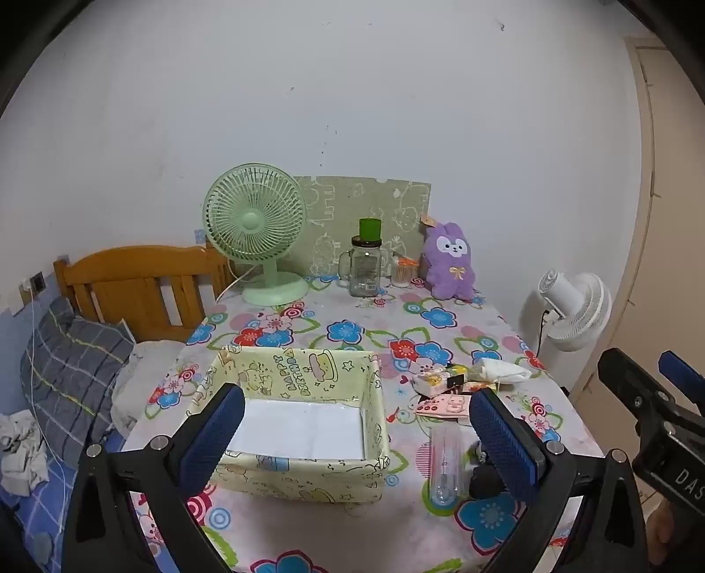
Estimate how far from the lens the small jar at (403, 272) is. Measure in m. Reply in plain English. Approximately 0.706 m.
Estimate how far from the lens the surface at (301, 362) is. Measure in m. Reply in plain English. Approximately 0.322 m.
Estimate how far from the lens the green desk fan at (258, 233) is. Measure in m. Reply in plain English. Approximately 0.490 m.
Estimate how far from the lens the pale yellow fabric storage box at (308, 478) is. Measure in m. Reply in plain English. Approximately 0.199 m.
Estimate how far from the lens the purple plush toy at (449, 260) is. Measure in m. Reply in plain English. Approximately 0.658 m.
